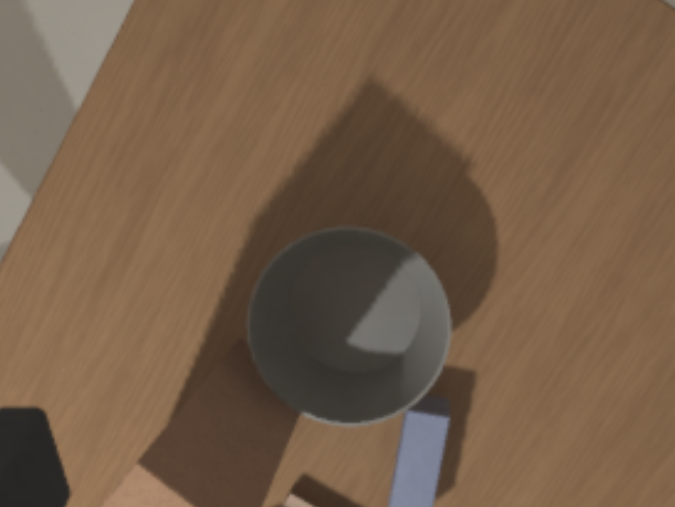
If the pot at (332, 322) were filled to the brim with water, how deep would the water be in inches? 2.0
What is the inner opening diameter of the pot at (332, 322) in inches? 4.2
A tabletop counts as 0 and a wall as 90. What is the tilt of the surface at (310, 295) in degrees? 0
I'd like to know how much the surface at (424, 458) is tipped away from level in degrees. 0
